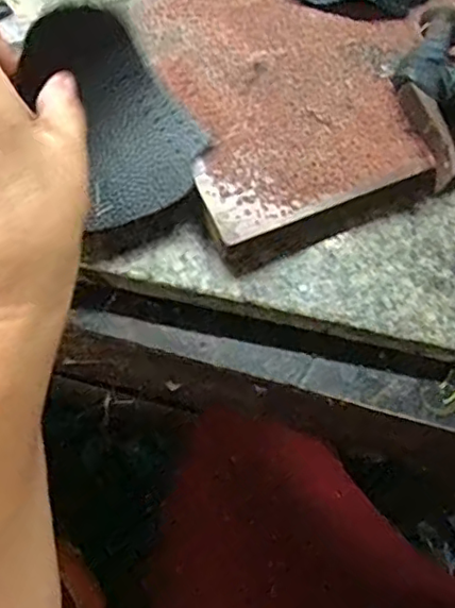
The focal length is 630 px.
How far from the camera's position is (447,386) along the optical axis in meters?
0.325

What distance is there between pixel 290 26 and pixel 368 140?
9.5 centimetres

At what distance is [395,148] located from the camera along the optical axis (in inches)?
13.16

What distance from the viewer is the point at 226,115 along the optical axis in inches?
13.08

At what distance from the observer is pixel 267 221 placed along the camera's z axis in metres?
0.307

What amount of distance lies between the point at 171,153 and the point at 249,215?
0.054 metres

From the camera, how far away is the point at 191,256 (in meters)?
0.322

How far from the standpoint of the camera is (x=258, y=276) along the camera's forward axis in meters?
0.321

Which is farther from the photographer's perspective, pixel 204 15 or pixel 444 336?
pixel 204 15

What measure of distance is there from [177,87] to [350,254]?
0.133 metres

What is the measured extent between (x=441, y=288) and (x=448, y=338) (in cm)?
2.7

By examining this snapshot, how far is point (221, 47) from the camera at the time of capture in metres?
0.353

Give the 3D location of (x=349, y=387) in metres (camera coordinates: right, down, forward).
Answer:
(0.062, 0.041, 0.322)

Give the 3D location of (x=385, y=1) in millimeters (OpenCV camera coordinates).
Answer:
(99, -189, 368)

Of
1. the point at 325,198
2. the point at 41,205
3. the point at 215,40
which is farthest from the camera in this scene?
the point at 215,40

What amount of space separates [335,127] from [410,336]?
0.120 metres

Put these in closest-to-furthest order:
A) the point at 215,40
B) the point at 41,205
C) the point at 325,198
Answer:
the point at 41,205 → the point at 325,198 → the point at 215,40

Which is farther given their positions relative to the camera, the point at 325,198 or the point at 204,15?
the point at 204,15

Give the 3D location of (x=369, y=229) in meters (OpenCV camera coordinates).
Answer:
(0.077, -0.041, 0.336)

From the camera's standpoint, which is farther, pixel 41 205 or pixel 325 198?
pixel 325 198

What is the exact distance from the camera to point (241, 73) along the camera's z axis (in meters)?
0.344

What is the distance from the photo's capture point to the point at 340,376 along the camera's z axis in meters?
0.324

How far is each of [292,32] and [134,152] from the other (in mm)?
131
